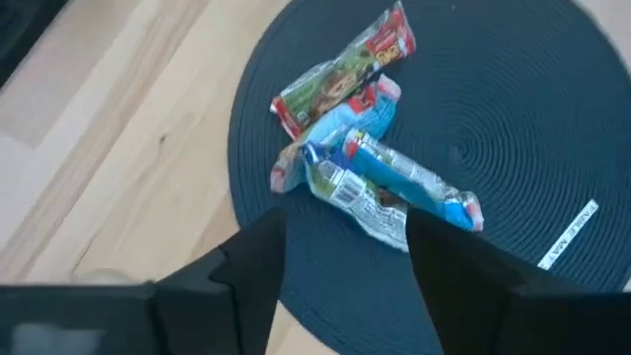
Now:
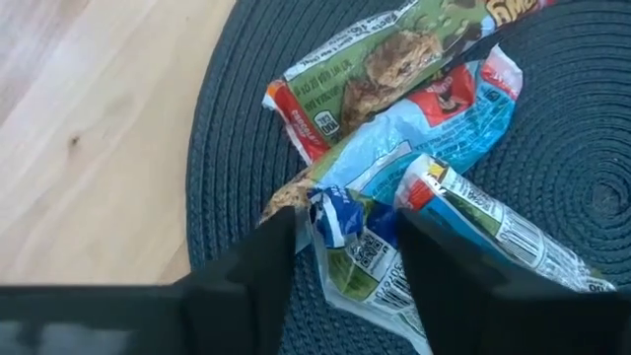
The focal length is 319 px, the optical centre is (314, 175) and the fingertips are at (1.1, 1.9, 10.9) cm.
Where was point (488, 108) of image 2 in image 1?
[384, 105]
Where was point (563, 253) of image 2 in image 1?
[427, 172]
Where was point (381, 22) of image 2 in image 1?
[326, 66]
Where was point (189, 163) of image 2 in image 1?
[229, 147]
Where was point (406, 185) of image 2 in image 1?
[346, 145]
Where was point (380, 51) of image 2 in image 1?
[326, 80]
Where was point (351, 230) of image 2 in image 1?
[321, 160]
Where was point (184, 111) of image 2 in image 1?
[224, 120]
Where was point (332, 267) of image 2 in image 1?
[313, 177]
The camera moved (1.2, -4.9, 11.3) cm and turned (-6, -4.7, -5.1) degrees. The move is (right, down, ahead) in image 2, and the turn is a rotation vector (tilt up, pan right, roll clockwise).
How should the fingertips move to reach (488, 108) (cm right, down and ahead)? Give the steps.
Match in image 1: (384, 105)
Lens distortion: small
Corrected for the turn = (384, 105) rotated by (6, 4.7, 5.1) degrees = (422, 75)
Disparity in x = 422 - 488 = -66 px
Pixels from centre = 422 - 314 = 108 px
Depth = (focal length * move right - pixels from centre * move ahead) / disparity = (319 * 1.2 - 108 * 11.3) / (-66) = (382.8 - 1220.4) / (-66) = -837.6 / (-66) = 12.7 cm
Right of the camera = (x - centre x) * depth / focal length = (488 - 314) * 12.7 / 319 = 6.9 cm
Down from the camera = (y - centre y) * depth / focal length = (108 - 175) * 12.7 / 319 = -2.7 cm
From the fingertips = (right, down, depth) - fingertips = (6.9, -2.7, 12.7) - (1.1, 1.9, 10.9) = (5.8, -4.6, 1.8) cm
Is that point where the fingertips would close? no
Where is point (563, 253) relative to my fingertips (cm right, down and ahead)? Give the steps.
Match in image 1: (427, 172)
Lens distortion: small
Corrected for the turn = (427, 172) rotated by (6, 4.7, 5.1) degrees = (459, 149)
Disparity in x = 459 - 563 = -104 px
Pixels from centre = 459 - 314 = 145 px
Depth = (focal length * move right - pixels from centre * move ahead) / disparity = (319 * 1.2 - 145 * 11.3) / (-104) = (382.8 - 1638.5) / (-104) = -1255.7 / (-104) = 12.1 cm
Right of the camera: about 9.6 cm
Down from the camera: about 3.0 cm
From the fingertips = (right, down, depth) - fingertips = (9.6, 3.0, 12.1) - (1.1, 1.9, 10.9) = (8.5, 1.1, 1.2) cm
Is that point where the fingertips would close? no
